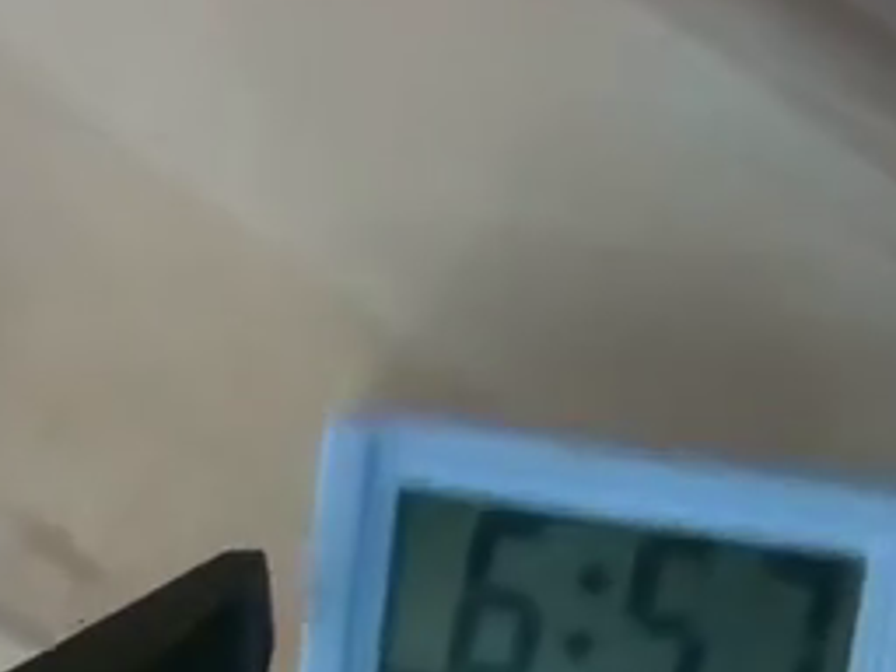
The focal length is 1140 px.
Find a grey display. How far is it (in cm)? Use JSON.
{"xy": [617, 624], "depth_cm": 11.2}
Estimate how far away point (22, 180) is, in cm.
12.7
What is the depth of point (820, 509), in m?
0.108
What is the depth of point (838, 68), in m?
0.116
